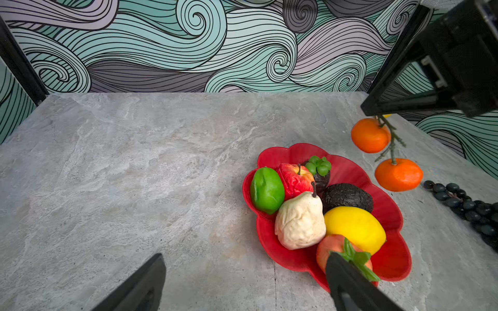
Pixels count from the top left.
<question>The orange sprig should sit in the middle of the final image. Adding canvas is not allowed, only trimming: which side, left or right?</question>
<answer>Left</answer>
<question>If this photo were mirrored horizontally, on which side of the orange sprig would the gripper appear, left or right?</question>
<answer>Right</answer>
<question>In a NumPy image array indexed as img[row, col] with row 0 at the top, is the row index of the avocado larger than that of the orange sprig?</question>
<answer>Yes</answer>
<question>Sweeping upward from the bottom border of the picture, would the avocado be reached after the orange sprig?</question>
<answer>No</answer>
